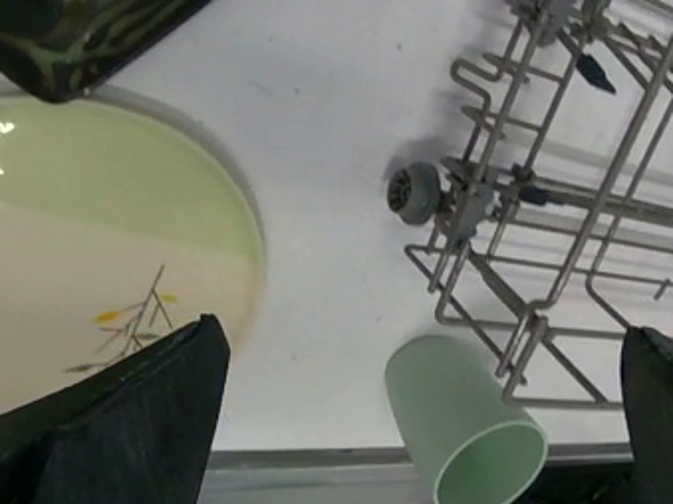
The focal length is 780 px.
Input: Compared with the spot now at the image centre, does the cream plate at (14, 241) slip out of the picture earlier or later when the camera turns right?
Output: Earlier.
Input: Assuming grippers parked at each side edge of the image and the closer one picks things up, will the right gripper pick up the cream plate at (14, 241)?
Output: No.
